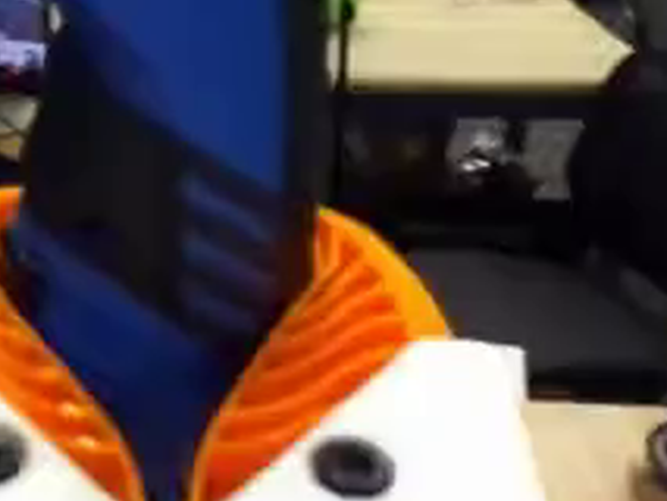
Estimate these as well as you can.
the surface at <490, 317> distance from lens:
2.12 metres
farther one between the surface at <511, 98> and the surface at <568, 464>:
The surface at <511, 98>
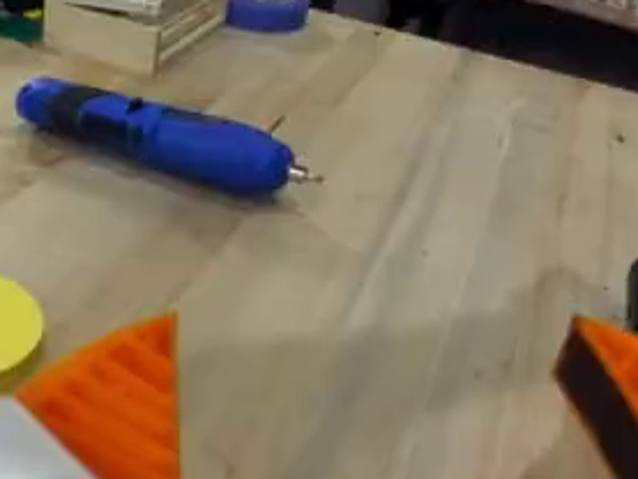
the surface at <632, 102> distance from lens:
0.92 metres
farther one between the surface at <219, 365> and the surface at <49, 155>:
The surface at <49, 155>
